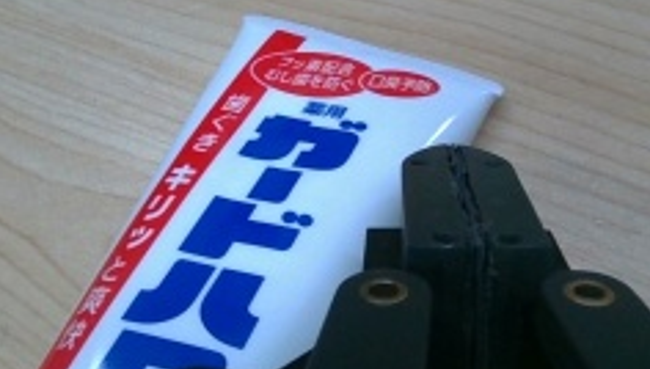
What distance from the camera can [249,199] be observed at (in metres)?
0.109

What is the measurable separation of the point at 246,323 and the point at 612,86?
93mm

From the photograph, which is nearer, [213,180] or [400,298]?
[400,298]

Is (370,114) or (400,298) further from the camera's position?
(370,114)

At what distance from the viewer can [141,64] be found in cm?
15.4

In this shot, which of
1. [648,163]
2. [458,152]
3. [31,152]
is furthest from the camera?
[31,152]

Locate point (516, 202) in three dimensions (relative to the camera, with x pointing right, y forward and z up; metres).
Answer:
(0.027, 0.081, -0.002)

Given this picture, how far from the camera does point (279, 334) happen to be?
9.5 centimetres

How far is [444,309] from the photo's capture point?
0.245ft

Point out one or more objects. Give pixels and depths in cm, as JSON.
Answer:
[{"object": "toothpaste tube", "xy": [232, 240], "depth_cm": 10.5}]

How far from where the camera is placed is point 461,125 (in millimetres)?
121

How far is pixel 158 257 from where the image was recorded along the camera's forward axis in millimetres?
106

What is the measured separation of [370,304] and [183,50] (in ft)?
0.350

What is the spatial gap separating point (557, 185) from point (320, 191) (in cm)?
5.0

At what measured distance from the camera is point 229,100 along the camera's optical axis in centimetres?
12.4

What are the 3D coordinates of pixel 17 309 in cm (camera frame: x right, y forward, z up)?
(-6.3, 13.5, -2.6)

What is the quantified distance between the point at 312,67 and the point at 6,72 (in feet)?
0.279

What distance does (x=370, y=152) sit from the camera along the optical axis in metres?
0.113
